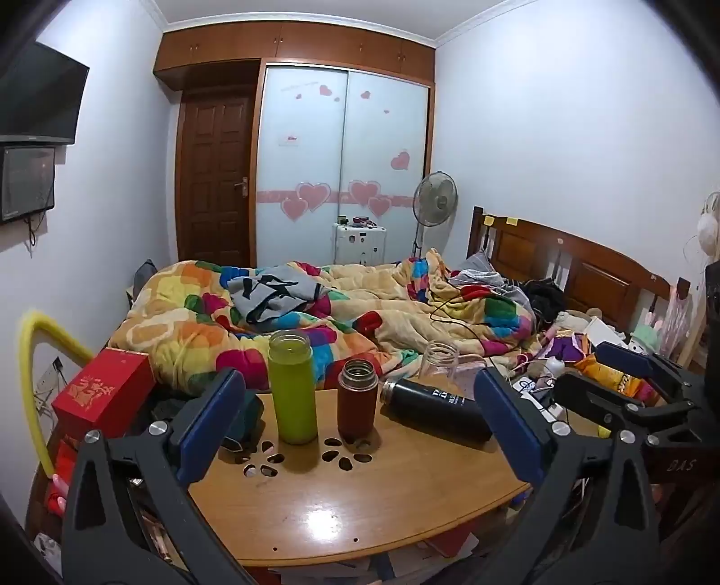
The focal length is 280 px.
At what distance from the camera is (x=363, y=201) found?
2317 mm

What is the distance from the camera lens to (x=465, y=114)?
1.733 meters

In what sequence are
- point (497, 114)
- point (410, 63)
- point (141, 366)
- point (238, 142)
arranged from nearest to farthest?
point (141, 366) → point (497, 114) → point (410, 63) → point (238, 142)

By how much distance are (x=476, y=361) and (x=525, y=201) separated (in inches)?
45.36

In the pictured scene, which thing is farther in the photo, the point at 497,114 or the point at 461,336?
the point at 497,114

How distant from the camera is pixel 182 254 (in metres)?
2.533

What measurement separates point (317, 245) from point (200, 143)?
1669 mm

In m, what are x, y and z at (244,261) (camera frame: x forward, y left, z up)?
(2.754, 1.227, 0.314)

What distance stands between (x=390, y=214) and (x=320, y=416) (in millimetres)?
2190

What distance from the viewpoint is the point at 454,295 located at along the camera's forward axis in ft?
3.336

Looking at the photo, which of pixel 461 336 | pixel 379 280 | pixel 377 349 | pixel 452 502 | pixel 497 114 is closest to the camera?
pixel 452 502

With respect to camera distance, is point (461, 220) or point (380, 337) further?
point (461, 220)

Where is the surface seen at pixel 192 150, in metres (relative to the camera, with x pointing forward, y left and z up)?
(2.164, 1.696, 1.422)

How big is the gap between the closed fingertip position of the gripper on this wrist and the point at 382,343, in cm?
72.5

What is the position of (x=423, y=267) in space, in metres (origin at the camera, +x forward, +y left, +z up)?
(1.217, -0.284, 0.104)

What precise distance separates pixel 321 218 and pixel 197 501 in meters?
2.239

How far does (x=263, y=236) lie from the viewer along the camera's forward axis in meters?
2.211

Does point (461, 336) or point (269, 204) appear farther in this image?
point (269, 204)

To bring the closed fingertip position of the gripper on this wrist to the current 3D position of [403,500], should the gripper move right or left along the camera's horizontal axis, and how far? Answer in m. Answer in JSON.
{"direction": "right", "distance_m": 0.060}

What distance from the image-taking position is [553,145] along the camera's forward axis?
3.481 ft

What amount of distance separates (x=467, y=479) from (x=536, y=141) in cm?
165.7

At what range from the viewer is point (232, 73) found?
1730 millimetres

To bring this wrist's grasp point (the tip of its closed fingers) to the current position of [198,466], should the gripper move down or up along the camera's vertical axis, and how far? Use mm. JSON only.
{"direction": "down", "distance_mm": 22}

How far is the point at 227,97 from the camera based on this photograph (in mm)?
2059

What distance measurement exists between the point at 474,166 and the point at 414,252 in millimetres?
916

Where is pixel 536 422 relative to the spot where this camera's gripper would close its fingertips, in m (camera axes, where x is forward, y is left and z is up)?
(-0.061, -0.058, -0.008)

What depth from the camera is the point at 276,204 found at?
7.044ft
